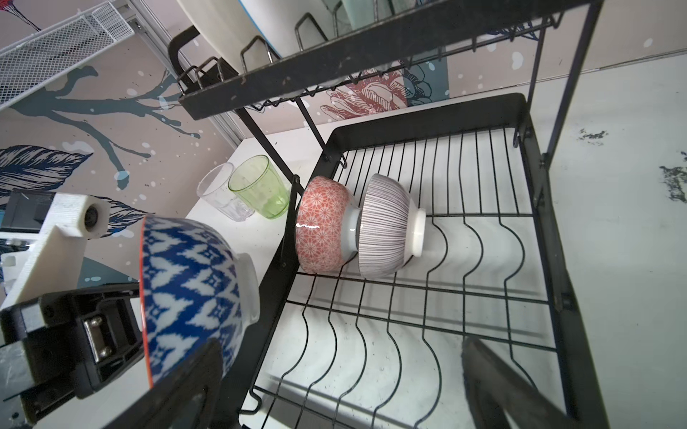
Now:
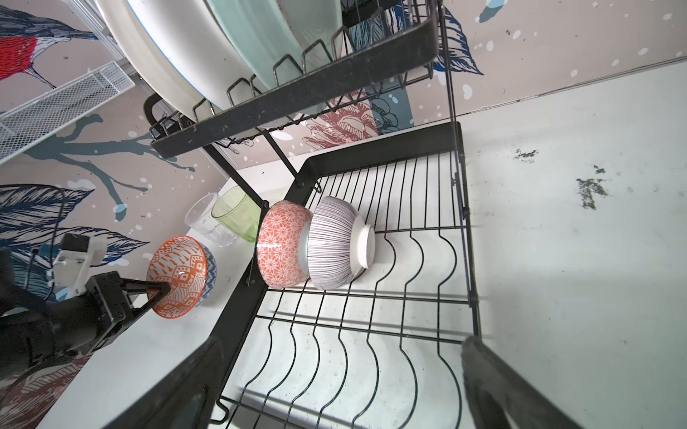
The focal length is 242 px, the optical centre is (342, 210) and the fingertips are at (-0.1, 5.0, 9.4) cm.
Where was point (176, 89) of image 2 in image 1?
[220, 26]
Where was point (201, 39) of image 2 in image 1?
out of view
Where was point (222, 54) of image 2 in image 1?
out of view
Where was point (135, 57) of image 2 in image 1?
out of view
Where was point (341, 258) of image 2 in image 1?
[396, 246]
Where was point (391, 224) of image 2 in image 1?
[439, 208]
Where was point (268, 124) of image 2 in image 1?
[331, 80]
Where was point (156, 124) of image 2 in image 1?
[183, 75]
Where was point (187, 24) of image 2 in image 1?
out of view
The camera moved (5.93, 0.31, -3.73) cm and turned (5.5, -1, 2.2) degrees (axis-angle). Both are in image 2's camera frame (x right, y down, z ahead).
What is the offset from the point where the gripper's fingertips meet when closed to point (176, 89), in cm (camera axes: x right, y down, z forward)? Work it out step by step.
Match in image 1: (220, 26)
Lens distortion: small
Corrected for the turn = (220, 26) rotated by (-5.5, 1, -2.2) degrees = (227, 66)
Disparity in x = 227 - 176 = 51 px
Pixels from centre = 227 - 342 = -115 px
Depth = (focal length * move right - pixels from centre * move ahead) / disparity = (242 * 5.93 - (-115) * (-3.73)) / 51 = (1435.06 - 428.95) / 51 = 1006.11 / 51 = 19.7 cm
Right of the camera ≈ -13.5 cm
Down from the camera ≈ -9.3 cm
Offset = (right, down, depth) - fingertips = (-13.5, -9.3, 19.7) - (-0.1, 5.0, 9.4) = (-13.4, -14.3, 10.3) cm
Between the fingers? no
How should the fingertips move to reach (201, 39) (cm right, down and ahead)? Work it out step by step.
Match in image 1: out of view, so can't triangulate
Depth ≈ 16.6 cm
Right of the camera ≈ -9.7 cm
Down from the camera ≈ -11.1 cm
Offset = (right, down, depth) - fingertips = (-9.7, -11.1, 16.6) - (-0.1, 5.0, 9.4) = (-9.6, -16.1, 7.2) cm
Between the fingers? no
